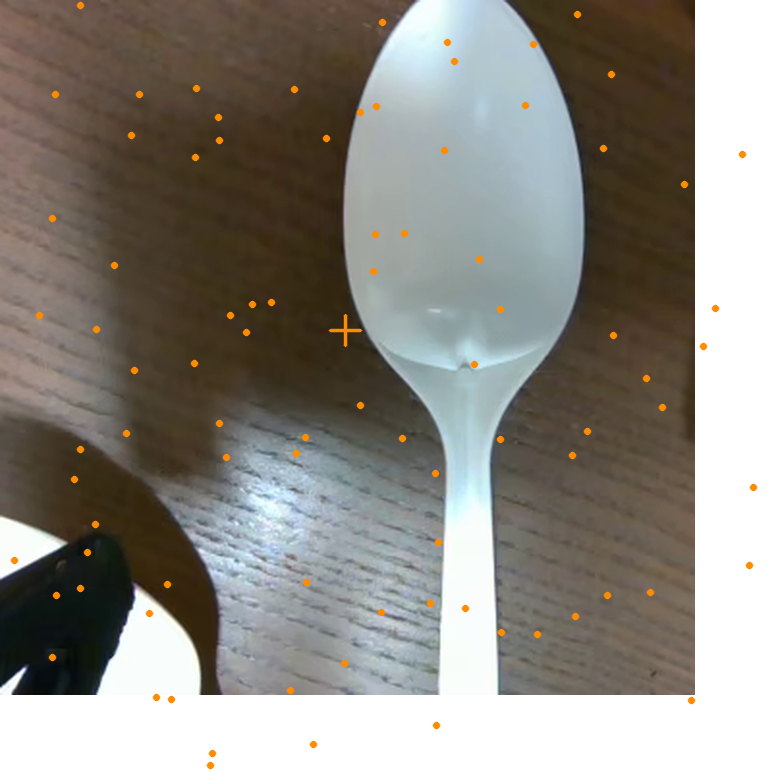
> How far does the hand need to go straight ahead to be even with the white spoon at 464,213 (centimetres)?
2.7
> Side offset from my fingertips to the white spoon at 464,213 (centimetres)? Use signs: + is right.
0.9
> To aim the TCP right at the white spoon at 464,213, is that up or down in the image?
up
